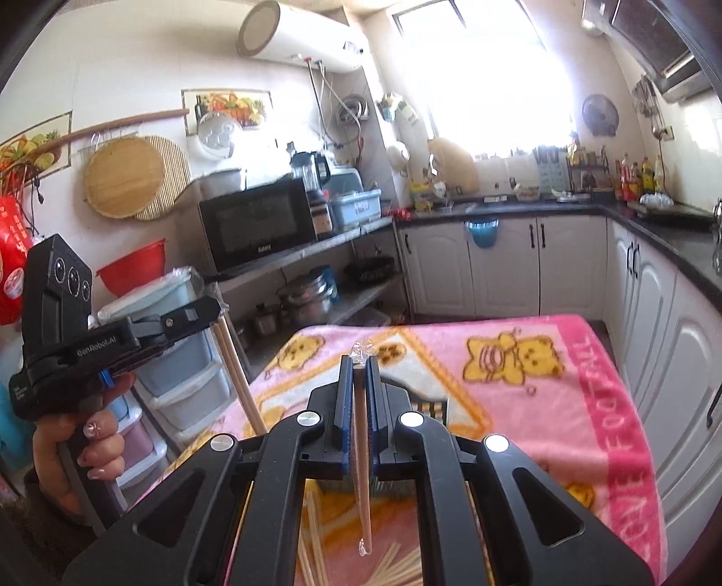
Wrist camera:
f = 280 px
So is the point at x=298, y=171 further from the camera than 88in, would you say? no
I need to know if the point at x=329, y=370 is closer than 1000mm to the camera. yes
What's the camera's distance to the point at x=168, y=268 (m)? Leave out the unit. 0.965
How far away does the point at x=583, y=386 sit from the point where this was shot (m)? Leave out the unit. 0.340
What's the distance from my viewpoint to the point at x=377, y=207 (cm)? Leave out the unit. 159.4
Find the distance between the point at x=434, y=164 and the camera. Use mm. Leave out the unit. 1614
